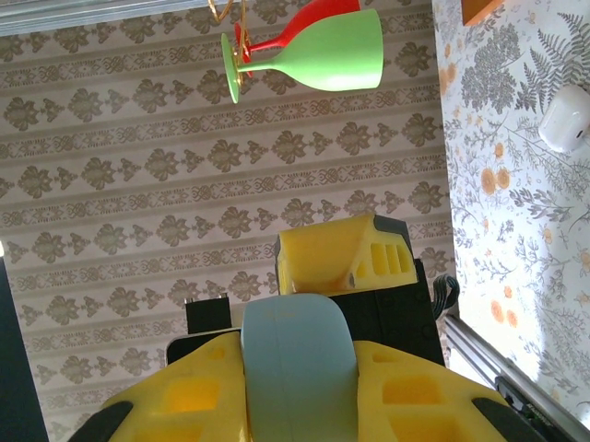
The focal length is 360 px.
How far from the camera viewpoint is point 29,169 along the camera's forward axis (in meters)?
0.767

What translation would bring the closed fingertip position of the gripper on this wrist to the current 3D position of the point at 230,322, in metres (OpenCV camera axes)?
(-0.035, 0.017, 0.091)

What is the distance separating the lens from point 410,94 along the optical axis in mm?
736

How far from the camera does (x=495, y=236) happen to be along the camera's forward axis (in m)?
0.530

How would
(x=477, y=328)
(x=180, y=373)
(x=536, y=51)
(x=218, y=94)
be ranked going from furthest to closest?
(x=218, y=94)
(x=477, y=328)
(x=536, y=51)
(x=180, y=373)

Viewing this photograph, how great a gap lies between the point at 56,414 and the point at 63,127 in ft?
2.199

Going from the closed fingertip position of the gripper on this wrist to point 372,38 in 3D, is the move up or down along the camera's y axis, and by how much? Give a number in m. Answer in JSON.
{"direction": "up", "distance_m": 0.225}

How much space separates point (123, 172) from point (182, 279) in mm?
263

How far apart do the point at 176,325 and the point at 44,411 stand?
0.397m

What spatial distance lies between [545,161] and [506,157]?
77mm

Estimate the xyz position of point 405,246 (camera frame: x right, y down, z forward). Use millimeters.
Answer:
(40, 9, 133)

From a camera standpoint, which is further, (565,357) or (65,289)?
(65,289)

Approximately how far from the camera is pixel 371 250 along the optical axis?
11.3 cm

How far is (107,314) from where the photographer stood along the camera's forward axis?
0.807m

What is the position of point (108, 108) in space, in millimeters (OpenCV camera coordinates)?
(-397, -236, 748)

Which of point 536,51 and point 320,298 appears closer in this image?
point 320,298

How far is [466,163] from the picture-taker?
0.589m

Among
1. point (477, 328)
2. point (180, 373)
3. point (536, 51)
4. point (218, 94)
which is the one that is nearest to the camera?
point (180, 373)

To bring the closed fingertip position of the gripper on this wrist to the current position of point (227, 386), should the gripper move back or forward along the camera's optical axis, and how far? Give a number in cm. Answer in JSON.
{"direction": "back", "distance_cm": 2.6}

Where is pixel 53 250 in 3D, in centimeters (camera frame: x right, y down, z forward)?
(-54.1, 6.5, 79.0)

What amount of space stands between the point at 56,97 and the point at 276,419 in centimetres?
89.3

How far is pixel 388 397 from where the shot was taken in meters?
0.066

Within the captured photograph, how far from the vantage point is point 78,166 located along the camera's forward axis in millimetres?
764

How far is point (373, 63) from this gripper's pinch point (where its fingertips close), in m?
0.363

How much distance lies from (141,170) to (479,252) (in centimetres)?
67.4

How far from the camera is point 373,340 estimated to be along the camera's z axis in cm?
16.1

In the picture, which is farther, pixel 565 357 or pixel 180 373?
pixel 565 357
